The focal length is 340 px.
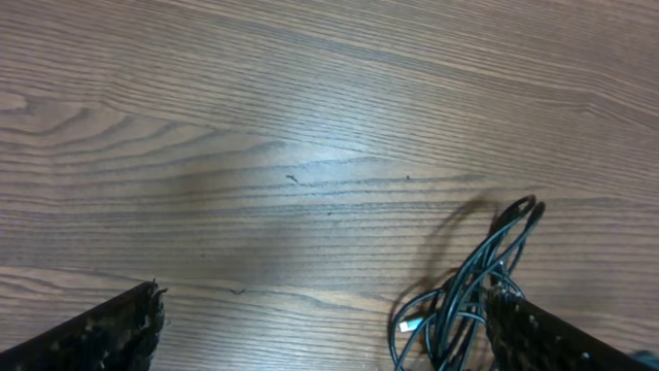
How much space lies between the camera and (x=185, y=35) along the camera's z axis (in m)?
0.261

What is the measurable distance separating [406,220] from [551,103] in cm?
19.1

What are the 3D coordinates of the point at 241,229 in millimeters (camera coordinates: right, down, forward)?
(-72, 35, 272)

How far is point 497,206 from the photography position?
32.0 cm

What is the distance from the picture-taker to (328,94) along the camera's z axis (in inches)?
11.20

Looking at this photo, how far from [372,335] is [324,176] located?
0.147m

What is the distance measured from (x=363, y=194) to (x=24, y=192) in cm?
25.7

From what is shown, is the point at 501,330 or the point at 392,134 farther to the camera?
the point at 392,134

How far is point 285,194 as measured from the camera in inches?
10.96

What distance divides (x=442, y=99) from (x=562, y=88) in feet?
0.442

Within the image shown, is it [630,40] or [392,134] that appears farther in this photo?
[630,40]

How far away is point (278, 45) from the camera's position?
0.275 metres

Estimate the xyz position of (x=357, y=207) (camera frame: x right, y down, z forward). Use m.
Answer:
(0.024, 0.019, 0.291)

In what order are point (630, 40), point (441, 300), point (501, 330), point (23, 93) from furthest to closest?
point (630, 40) > point (441, 300) > point (23, 93) > point (501, 330)

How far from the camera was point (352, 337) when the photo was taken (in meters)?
0.292

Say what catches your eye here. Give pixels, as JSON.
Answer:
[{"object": "cables", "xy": [484, 270]}]

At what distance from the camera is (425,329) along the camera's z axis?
0.299 meters

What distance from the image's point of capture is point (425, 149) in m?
0.303
